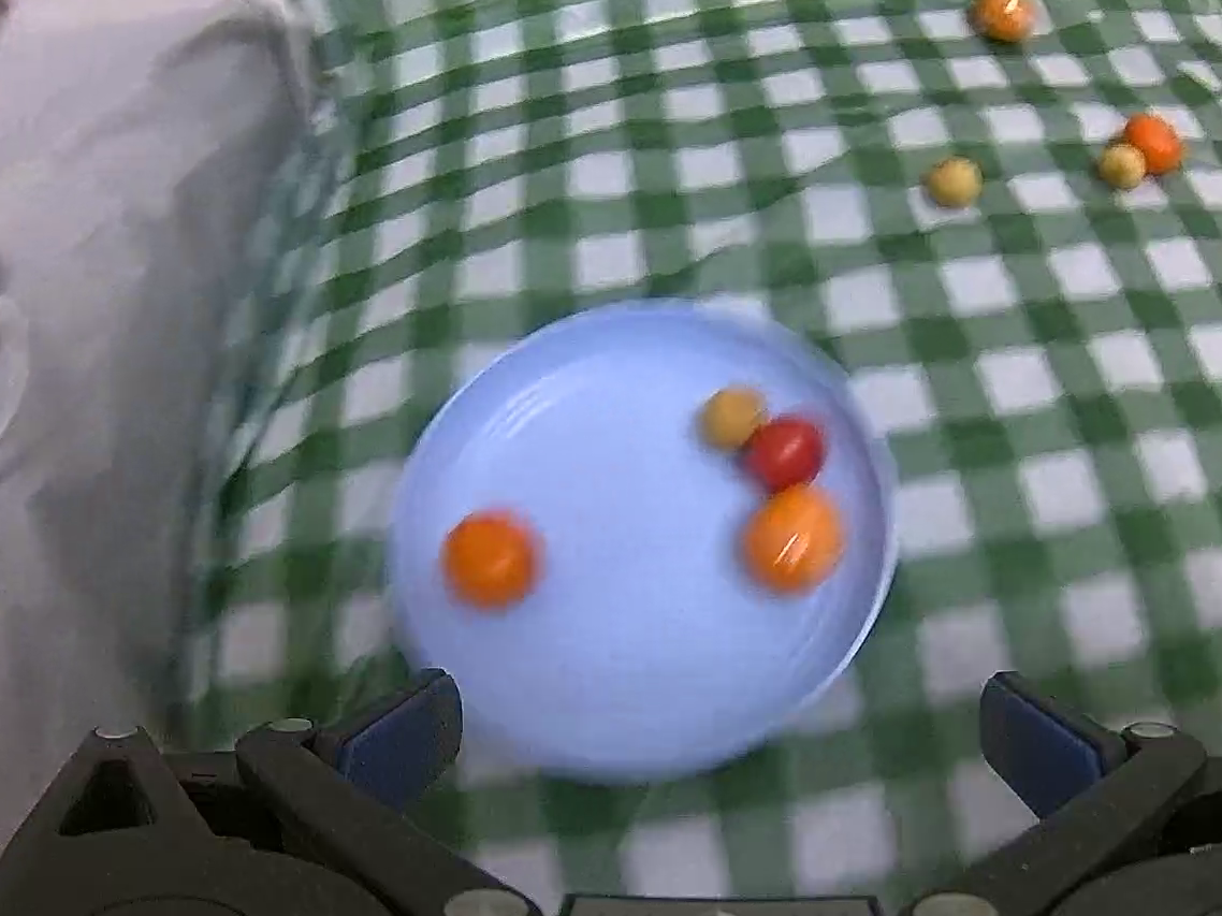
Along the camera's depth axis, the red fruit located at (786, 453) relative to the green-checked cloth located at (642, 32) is closer.
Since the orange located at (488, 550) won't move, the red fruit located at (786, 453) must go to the left in the image to meet it.
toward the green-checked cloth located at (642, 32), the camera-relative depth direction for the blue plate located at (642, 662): farther
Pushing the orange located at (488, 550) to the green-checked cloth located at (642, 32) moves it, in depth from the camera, farther
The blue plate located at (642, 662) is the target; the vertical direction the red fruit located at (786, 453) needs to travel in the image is down.
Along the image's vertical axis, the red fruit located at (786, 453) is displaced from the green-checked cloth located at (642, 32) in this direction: down.
